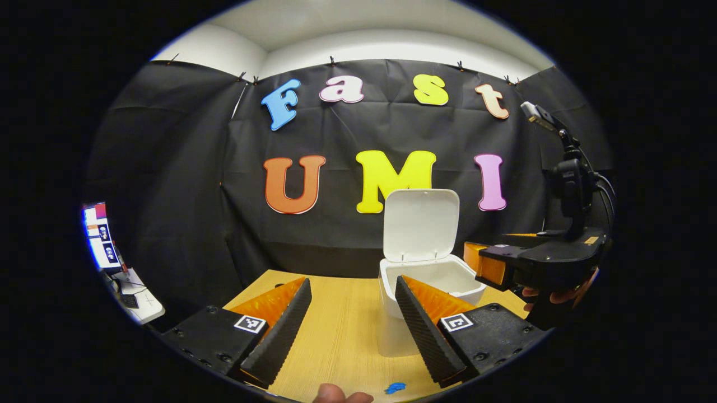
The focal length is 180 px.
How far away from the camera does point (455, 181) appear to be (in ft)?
2.30

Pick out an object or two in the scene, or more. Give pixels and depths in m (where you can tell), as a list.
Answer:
- light wooden tabletop (341, 329): 0.395 m
- lit computer screen (99, 235)
- white desk (140, 296)

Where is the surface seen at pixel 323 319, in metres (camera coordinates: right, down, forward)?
(-0.105, 0.392, 0.437)

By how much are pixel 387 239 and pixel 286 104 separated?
2.850ft

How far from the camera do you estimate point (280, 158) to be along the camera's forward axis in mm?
735

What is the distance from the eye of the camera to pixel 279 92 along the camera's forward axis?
70.5cm

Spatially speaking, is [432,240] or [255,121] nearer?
[432,240]

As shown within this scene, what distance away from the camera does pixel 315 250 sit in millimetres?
746

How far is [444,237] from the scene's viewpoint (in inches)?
15.28

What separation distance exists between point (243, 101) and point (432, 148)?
1.03 metres

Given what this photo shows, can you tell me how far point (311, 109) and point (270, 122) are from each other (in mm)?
218

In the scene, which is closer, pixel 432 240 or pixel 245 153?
pixel 432 240

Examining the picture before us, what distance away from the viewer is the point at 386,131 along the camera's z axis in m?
0.71

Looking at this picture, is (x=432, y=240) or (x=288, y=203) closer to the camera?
(x=432, y=240)

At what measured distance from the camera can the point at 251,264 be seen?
30.24 inches

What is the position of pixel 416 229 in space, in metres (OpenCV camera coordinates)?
(0.133, 0.058, 0.388)

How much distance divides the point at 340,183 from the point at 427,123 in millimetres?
498

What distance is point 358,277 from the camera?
0.75m
